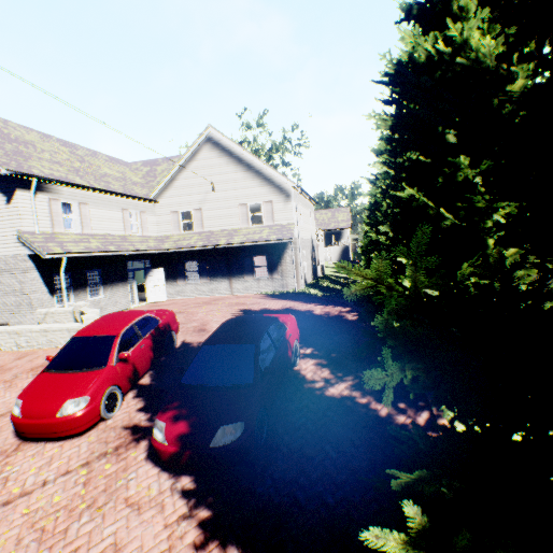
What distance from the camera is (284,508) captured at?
514 centimetres

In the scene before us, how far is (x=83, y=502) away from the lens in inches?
229

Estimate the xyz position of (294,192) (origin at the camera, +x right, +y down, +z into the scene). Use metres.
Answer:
(1.24, -5.61, 22.81)

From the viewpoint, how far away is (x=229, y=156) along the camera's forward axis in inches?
910

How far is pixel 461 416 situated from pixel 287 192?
20.5 metres

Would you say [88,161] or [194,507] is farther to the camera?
[88,161]

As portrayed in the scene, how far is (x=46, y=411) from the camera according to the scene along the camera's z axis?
23.9 feet

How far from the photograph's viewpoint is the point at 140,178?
2769 centimetres

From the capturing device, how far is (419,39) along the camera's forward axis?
601cm

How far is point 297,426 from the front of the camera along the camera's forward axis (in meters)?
6.90

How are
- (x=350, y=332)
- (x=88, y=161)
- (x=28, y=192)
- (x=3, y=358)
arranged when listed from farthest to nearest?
1. (x=88, y=161)
2. (x=28, y=192)
3. (x=3, y=358)
4. (x=350, y=332)

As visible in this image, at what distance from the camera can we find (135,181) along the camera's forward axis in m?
25.8

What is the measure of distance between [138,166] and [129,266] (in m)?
11.8

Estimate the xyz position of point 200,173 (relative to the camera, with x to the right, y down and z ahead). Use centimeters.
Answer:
(-510, -701, 2373)

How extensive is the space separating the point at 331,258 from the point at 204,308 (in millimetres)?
52458

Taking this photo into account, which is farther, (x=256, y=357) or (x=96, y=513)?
(x=256, y=357)

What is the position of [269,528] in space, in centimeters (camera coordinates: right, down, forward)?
(-9, 355, 486)

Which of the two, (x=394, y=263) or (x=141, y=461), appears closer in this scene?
(x=141, y=461)

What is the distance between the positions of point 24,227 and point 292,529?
16.3 metres

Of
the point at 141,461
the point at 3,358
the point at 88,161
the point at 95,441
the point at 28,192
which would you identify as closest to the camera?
the point at 141,461

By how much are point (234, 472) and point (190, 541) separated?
124 centimetres

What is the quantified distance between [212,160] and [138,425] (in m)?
19.3

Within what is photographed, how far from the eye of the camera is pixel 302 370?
8.98 metres
